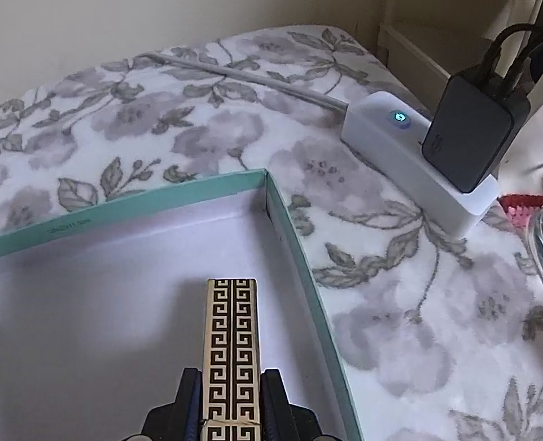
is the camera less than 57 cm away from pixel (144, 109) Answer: Yep
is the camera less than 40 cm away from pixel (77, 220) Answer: Yep
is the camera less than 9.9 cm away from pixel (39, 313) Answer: Nope
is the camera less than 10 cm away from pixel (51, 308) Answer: Nope
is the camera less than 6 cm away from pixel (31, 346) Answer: Nope
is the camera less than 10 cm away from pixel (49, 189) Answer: Nope
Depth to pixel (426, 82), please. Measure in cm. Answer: ~36.3 cm
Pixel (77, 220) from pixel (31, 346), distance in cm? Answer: ~7.5 cm
